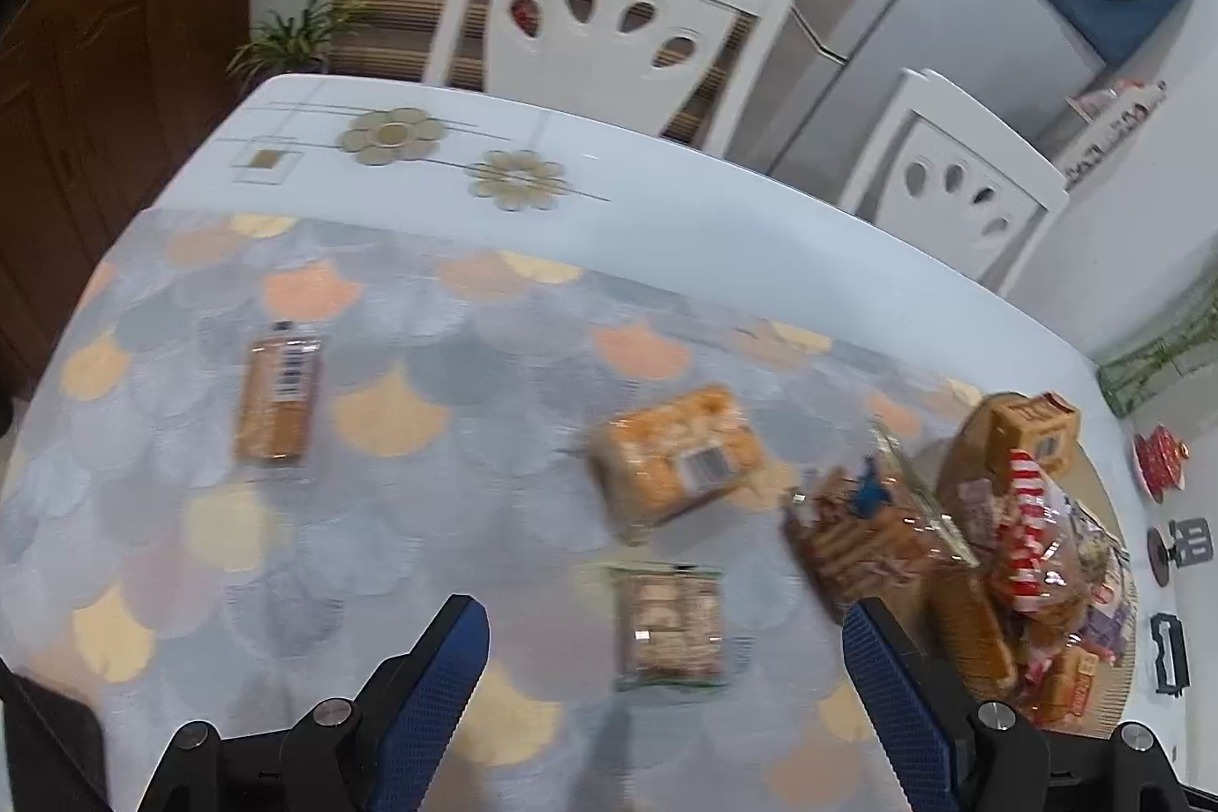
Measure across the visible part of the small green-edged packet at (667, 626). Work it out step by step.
Actual size ≈ 5.6 cm
Edges: (664, 563), (670, 685)
Size in the image = √((670 − 664)² + (685 − 563)²) = 122 px
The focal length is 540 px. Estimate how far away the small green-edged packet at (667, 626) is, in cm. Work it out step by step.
Distance = focal length × actual size / size in the image = 540 × 5.6 / 122 = 24.8 cm
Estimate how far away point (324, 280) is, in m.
0.251
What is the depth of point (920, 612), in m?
0.308
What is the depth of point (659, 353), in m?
0.315
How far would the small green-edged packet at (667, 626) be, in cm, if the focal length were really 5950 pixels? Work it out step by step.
Distance = focal length × actual size / size in the image = 5950 × 5.6 / 122 = 273.1 cm
